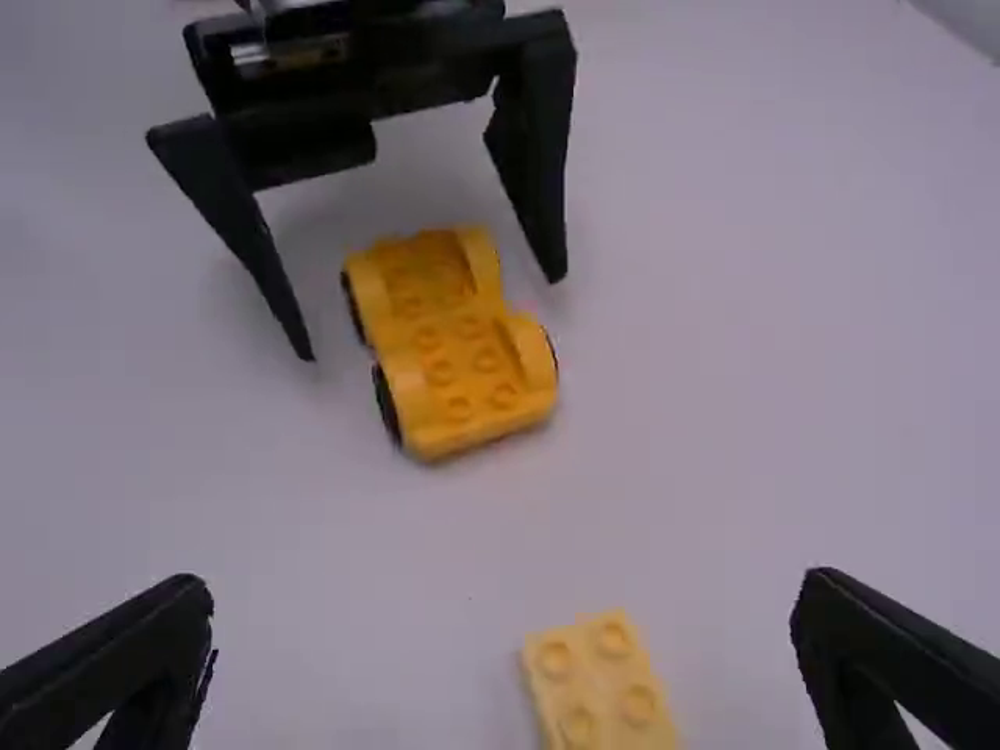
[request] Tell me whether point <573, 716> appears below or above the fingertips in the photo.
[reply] Below.
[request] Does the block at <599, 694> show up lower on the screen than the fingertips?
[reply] Yes.
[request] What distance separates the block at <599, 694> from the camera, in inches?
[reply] Around 6.1 inches.
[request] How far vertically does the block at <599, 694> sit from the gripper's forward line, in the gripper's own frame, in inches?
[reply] Down by 2.6 inches.
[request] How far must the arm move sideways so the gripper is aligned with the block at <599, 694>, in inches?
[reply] Right by 0.9 inches.
